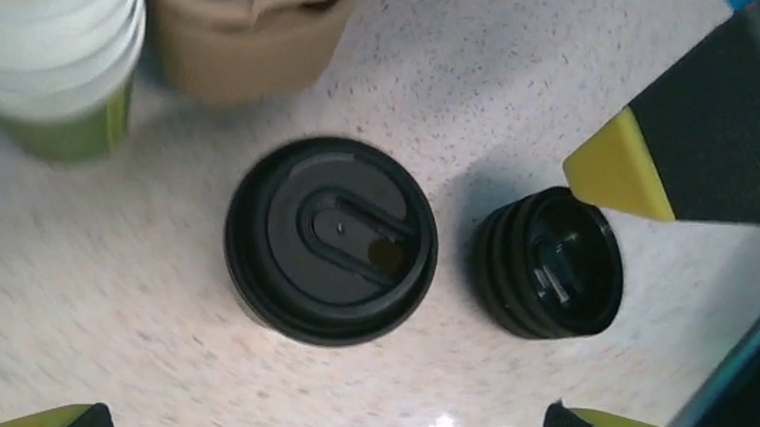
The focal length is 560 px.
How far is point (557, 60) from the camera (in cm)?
43.7
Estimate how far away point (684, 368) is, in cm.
39.8
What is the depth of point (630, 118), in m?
0.154
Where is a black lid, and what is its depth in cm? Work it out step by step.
Location: (330, 234)
Endpoints: (225, 241), (436, 241)
Size in pixels = 436 - 225 = 211 px
Physical size ≈ 8.4 cm
Depth = focal length × physical size / size in pixels = 560 × 8.4 / 211 = 22.3 cm
